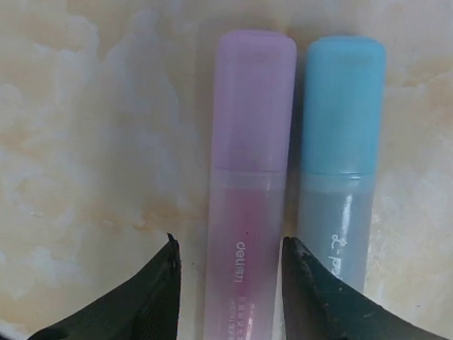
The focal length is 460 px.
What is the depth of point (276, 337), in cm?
16.8
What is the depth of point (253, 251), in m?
0.144
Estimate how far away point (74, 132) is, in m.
0.148
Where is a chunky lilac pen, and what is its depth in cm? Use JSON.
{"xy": [256, 53], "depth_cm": 13.1}
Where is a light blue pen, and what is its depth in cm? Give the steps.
Position in the image: (346, 58)
Endpoints: (301, 158), (375, 165)
Size in pixels = √((375 − 301)² + (165 − 158)²) = 74 px
True size ≈ 2.3 cm
Depth = focal length × true size / size in pixels = 460 × 2.3 / 74 = 14.3 cm
